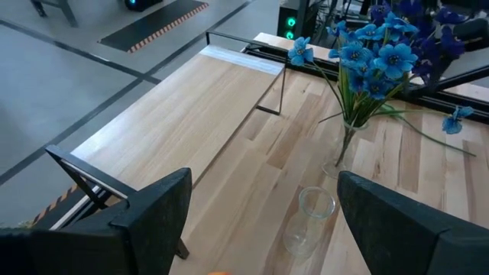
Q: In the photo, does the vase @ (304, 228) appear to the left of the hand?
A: no
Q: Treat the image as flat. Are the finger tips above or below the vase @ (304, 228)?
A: In the image, the finger tips are above the vase @ (304, 228).
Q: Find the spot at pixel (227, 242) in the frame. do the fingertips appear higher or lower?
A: In the frame, the fingertips appear higher than the spot at pixel (227, 242).
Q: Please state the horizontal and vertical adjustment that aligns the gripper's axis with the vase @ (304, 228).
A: Shift 0.09 meters right and 0.25 meters down.
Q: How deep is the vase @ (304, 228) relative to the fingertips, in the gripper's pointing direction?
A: 0.27 meters or so.
